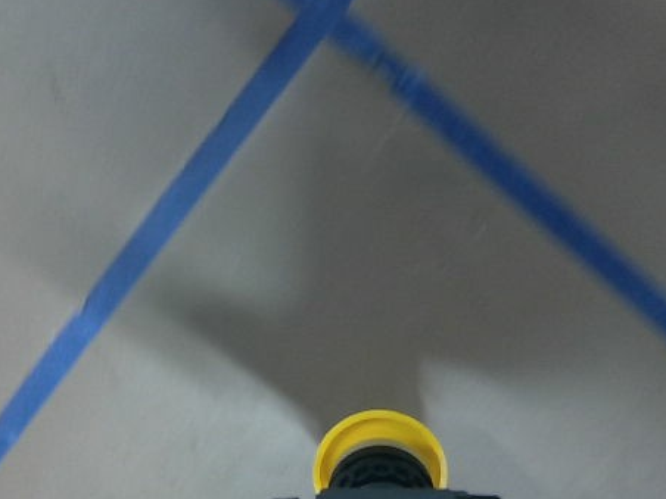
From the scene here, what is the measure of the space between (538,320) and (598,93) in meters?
0.072

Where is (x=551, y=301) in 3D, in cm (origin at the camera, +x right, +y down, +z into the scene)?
(7.0, 1.7, 21.8)

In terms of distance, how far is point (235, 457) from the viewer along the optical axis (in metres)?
0.226

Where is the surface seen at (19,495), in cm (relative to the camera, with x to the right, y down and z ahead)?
(-10.8, 8.5, 23.0)

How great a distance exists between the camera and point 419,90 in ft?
0.696

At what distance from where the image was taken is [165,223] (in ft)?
0.718

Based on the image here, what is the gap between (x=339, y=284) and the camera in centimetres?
21.9

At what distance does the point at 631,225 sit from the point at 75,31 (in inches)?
7.16

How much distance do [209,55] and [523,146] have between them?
10.0 cm

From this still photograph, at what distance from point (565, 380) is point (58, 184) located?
174 millimetres

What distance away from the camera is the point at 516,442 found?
223 mm

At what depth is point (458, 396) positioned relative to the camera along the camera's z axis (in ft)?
0.728

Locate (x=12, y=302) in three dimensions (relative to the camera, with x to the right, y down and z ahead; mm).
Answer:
(-105, 17, 223)

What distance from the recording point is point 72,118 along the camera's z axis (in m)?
0.216

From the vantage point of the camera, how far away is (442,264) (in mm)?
218

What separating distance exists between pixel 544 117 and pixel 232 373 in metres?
0.128

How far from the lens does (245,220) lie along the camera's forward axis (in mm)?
218

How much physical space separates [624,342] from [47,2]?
0.209 metres
